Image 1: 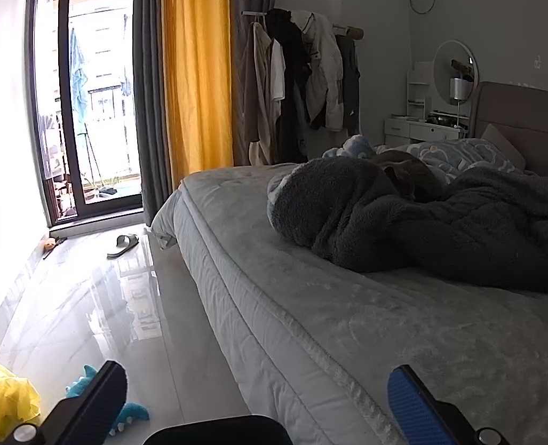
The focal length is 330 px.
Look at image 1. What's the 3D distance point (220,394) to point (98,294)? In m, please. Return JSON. {"estimate_m": 0.81}
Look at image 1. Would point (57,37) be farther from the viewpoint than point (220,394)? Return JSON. {"estimate": true}
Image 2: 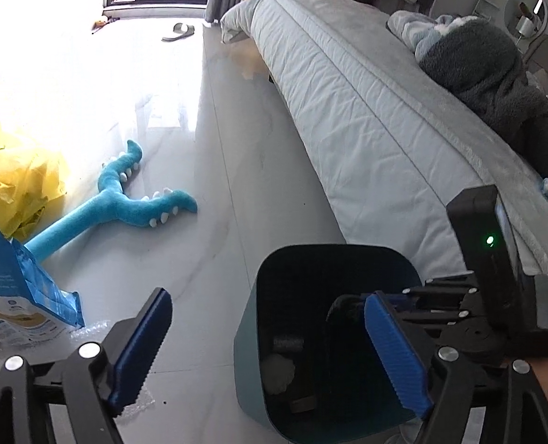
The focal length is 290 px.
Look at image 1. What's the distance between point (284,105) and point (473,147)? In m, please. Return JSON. {"estimate_m": 1.13}
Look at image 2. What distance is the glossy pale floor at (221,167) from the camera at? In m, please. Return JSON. {"estimate_m": 0.77}
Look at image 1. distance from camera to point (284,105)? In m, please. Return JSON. {"estimate_m": 1.92}
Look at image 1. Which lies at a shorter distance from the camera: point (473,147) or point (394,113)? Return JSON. {"estimate": "point (473,147)"}
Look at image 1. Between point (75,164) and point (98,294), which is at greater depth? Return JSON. {"estimate": "point (75,164)"}
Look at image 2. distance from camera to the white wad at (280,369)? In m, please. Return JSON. {"estimate_m": 0.47}
